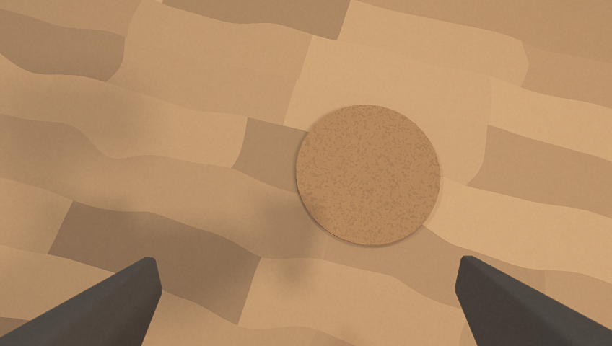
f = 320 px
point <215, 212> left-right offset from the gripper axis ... Left by 5.9 cm
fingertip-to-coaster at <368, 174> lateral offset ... Right by 4.0 cm
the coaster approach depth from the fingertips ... 10.2 cm
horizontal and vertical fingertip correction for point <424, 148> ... Right by 7.8 cm and up by 0.9 cm
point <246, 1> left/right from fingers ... Left by 4.6 cm
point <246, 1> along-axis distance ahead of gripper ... 18.4 cm
